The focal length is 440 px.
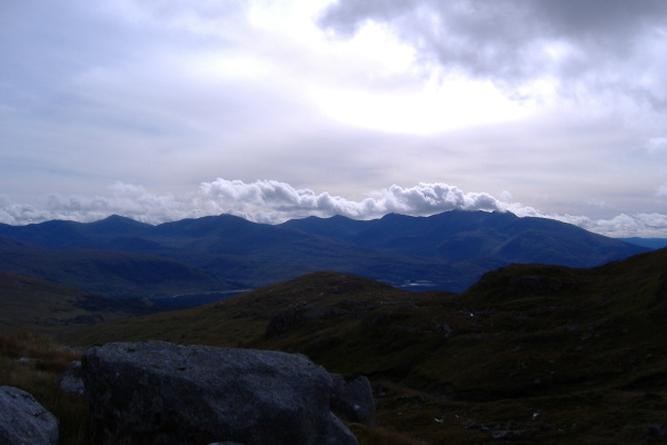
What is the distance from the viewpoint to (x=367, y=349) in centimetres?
7381

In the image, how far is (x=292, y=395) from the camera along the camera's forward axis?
12.8 m

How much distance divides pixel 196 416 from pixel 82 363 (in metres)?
4.06

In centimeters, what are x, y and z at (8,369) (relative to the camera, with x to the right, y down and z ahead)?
(-1138, 515, 1553)

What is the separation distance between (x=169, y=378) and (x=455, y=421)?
1339 inches

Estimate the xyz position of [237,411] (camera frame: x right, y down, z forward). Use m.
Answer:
(-2.52, 4.94, 11.64)

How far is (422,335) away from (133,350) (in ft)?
207

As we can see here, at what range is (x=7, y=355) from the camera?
62.8ft

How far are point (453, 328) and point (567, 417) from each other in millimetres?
36862

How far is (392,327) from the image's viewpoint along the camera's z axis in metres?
77.0

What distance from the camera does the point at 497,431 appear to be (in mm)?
33344

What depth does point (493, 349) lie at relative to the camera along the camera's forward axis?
5641cm

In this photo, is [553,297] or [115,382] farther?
[553,297]

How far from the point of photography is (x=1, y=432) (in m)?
9.05

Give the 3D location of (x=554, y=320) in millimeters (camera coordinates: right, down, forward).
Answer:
(31207, 13913, 62781)

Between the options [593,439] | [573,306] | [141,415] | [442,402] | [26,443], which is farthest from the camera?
[573,306]

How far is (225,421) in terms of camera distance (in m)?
11.3

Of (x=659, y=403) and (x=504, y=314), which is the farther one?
(x=504, y=314)

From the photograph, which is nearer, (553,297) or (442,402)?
(442,402)

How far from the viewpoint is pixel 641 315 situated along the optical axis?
5212cm

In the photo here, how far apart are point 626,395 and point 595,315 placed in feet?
91.3

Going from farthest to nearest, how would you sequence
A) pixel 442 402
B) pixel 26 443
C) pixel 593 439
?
pixel 442 402 > pixel 593 439 > pixel 26 443

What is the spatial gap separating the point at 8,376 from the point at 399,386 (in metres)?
50.5
